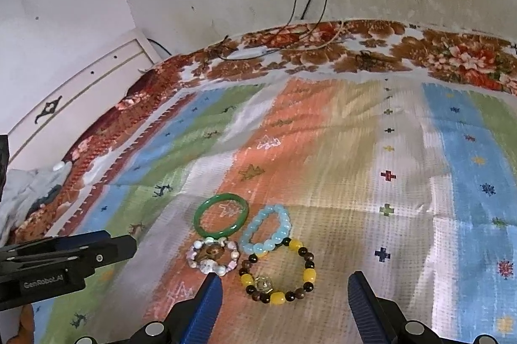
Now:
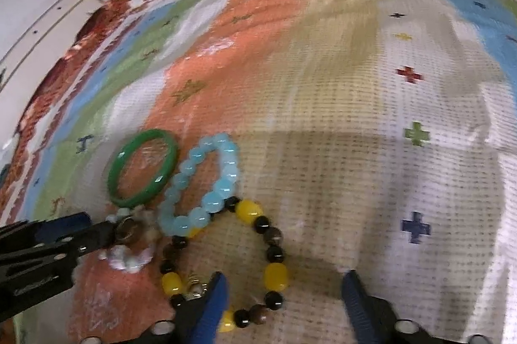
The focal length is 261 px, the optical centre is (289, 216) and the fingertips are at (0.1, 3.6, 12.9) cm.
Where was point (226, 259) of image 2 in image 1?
[281, 268]
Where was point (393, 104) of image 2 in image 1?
[376, 194]
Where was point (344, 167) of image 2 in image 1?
[347, 225]
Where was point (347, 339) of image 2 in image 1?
[346, 308]
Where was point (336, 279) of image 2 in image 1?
[340, 278]
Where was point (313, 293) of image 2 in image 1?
[328, 285]
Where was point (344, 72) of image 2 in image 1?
[351, 174]
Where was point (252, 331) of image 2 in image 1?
[294, 304]
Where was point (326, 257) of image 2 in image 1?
[335, 268]
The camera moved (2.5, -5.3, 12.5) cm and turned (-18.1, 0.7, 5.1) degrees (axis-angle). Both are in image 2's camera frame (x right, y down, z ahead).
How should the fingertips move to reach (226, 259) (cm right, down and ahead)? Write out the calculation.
Match in image 1: (281, 268)
Lens distortion: small
With the camera's turn undone = (281, 268) rotated by (18.1, -0.7, -5.1) degrees = (279, 185)
Shift in y = 185 - 259 = -74 px
Pixels from centre = 185 - 216 = -31 px
Depth = (focal length * move down - pixels from centre * move ahead) / shift = (261 * (-5.3) - (-31) * 12.5) / (-74) = (-1383.3 - (-387.5)) / (-74) = -995.8 / (-74) = 13.5 cm
Right of the camera = (x - centre x) * depth / focal length = (226 - 289) * 13.5 / 261 = -3.3 cm
Down from the camera = (y - centre y) * depth / focal length = (259 - 216) * 13.5 / 261 = 2.2 cm
From the fingertips = (right, down, depth) - fingertips = (-3.3, 2.2, 13.5) - (0.1, 3.6, 12.9) = (-3.4, -1.4, 0.6) cm
Is that point where the fingertips would close? maybe
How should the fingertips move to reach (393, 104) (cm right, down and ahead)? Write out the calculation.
Match in image 1: (376, 194)
Lens distortion: too large to triangulate
Depth ≈ 14.7 cm
Right of the camera ≈ 6.7 cm
Down from the camera ≈ -7.2 cm
From the fingertips = (right, down, depth) - fingertips = (6.7, -7.2, 14.7) - (0.1, 3.6, 12.9) = (6.6, -10.8, 1.8) cm
Is that point where the fingertips would close? no
